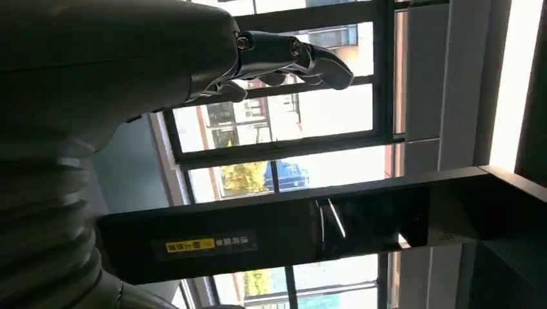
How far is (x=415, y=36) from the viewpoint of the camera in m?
1.716

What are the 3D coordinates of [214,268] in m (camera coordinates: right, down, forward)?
(-0.108, 0.194, 0.472)

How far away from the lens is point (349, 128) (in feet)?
6.914

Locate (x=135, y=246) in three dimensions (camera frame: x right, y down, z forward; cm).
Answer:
(-23.8, 15.4, 46.1)

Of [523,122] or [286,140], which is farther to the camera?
[286,140]

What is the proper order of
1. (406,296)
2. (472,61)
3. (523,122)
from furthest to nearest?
(406,296) > (472,61) > (523,122)

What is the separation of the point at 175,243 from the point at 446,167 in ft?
6.227

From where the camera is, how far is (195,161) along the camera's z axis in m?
2.153

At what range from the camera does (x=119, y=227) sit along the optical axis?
0.453 metres

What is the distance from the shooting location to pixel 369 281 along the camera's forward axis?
2452mm

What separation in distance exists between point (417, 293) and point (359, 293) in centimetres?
47.8

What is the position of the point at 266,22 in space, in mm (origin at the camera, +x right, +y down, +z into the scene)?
(-73, -843, 1748)

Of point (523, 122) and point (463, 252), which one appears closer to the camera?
point (523, 122)

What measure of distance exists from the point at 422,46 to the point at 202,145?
167.5 cm

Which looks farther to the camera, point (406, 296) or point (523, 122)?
point (406, 296)

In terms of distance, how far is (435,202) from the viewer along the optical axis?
44.0 cm

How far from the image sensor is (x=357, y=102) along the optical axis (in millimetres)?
2044

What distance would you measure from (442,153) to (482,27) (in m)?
0.777

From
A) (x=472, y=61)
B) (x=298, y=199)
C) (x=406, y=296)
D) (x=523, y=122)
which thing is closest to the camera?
(x=298, y=199)

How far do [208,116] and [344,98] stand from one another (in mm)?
1032

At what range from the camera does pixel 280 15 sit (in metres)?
1.722

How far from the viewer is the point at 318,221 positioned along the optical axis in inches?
17.72

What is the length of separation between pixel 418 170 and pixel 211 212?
1.909m
